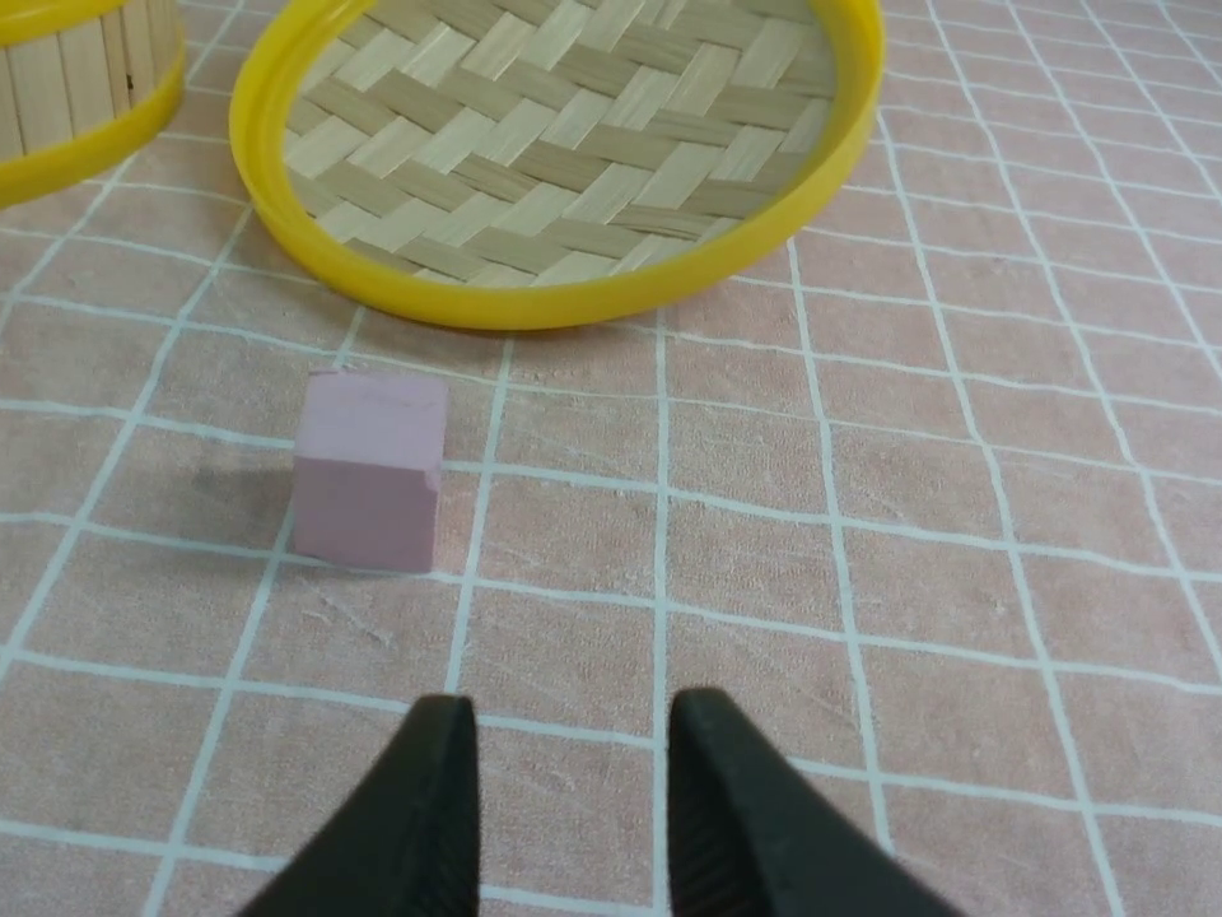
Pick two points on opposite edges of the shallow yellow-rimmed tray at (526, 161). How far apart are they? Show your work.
Actual size ≈ 20.5 cm
Edge pixels: (238, 164), (854, 164)
Size in the image = 854 - 238 = 616 px
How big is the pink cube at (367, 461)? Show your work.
Actual size ≈ 4.8 cm
Edge pixels: (358, 566), (376, 374)
Size in the image = sqrt((376 - 358)^2 + (566 - 374)^2) = 193 px
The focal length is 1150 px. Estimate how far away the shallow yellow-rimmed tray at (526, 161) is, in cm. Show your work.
Depth = focal length * actual size / size in the image = 1150 * 20.5 / 616 = 38.3 cm
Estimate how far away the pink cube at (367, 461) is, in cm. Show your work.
Depth = focal length * actual size / size in the image = 1150 * 4.8 / 193 = 28.6 cm
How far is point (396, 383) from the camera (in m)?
0.288
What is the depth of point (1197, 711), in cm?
28.0
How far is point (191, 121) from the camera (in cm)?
44.6
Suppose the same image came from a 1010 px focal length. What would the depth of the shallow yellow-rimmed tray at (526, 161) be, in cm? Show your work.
Depth = focal length * actual size / size in the image = 1010 * 20.5 / 616 = 33.6 cm
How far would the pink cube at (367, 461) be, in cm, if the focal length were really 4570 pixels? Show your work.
Depth = focal length * actual size / size in the image = 4570 * 4.8 / 193 = 113.7 cm
